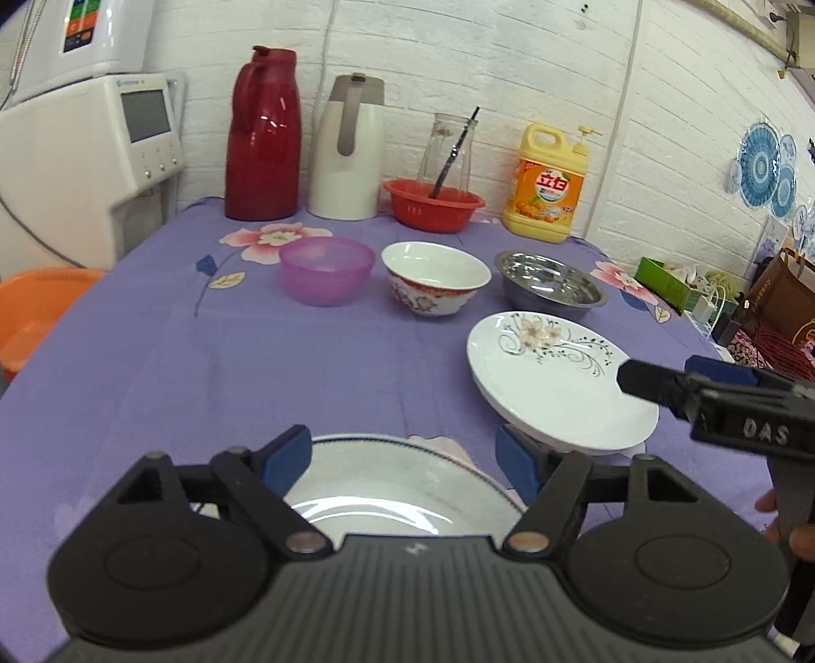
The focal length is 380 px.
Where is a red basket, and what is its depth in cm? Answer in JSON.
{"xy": [448, 212], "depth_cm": 60.8}
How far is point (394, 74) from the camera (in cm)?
61.3
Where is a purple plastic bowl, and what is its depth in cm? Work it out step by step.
Pixel: (332, 284)
Edge pixels: (282, 271), (370, 271)
Apparent size = 370 - 282 = 88 px
True size ≈ 8.7 cm
Depth = focal length * true size / apparent size = 380 * 8.7 / 88 = 37.6 cm
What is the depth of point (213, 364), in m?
0.27
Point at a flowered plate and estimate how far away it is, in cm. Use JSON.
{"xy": [547, 374], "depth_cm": 33.7}
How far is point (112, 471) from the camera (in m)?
0.17
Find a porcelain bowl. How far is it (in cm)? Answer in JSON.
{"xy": [428, 291], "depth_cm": 34.6}
